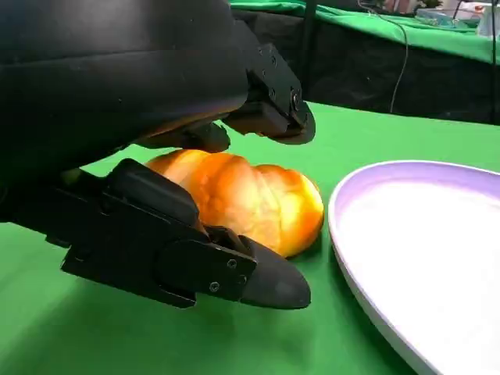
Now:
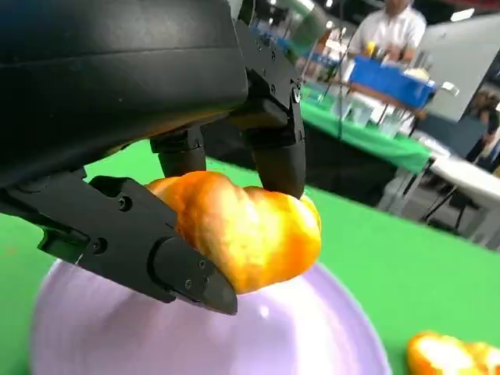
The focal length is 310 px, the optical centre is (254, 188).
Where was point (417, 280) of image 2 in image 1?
out of view
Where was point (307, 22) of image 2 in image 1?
out of view
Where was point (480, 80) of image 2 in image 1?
out of view
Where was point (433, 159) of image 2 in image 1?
out of view
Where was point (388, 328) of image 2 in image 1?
out of view
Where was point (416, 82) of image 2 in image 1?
out of view
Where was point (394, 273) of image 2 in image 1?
out of view
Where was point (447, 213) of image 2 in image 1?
out of view
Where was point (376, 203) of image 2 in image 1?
out of view
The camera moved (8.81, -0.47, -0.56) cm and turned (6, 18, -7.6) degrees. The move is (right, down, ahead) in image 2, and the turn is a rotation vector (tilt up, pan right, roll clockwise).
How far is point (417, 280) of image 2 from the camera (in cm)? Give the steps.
Match in image 1: out of view, so can't triangulate
Estimated depth ≈ 34.2 cm
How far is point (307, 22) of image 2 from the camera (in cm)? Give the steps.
Match in image 1: out of view, so can't triangulate
Estimated depth ≈ 135.6 cm
